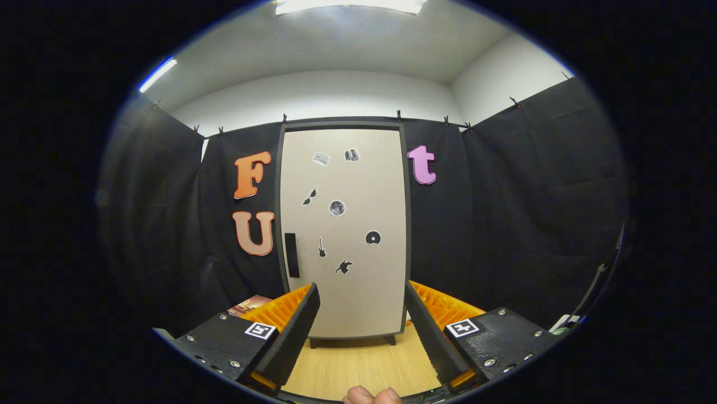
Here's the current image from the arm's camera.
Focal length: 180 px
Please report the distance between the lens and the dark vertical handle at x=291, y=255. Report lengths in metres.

It's 0.456 metres away.

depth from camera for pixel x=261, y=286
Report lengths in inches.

35.9 inches from the camera.

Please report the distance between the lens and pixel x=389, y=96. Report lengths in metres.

1.410 metres, roughly.

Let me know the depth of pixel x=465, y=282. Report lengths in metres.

The camera is 1.089 metres from pixel x=465, y=282.

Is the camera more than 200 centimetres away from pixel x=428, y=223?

nope

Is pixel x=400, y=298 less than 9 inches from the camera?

nope

